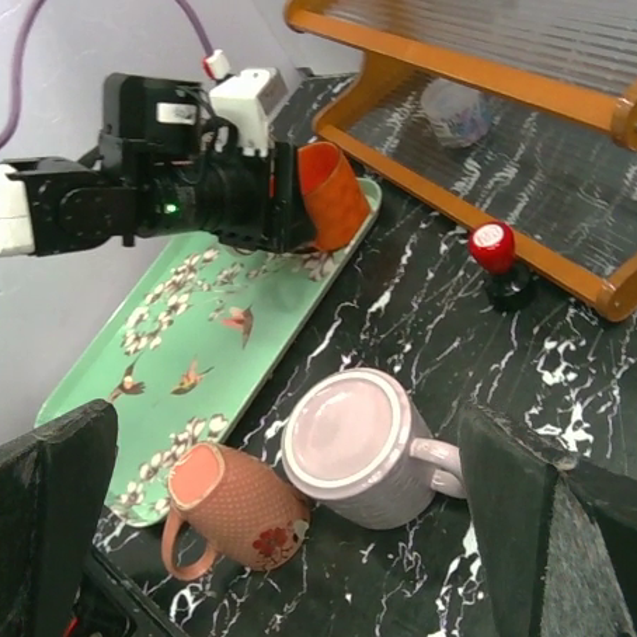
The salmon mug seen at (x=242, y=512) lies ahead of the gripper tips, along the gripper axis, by 11 cm.
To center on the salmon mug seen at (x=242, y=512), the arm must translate left.
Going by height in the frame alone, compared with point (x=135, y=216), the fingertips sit lower.
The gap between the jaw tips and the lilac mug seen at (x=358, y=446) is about 27 cm.
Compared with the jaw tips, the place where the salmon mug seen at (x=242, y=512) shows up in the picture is lower.
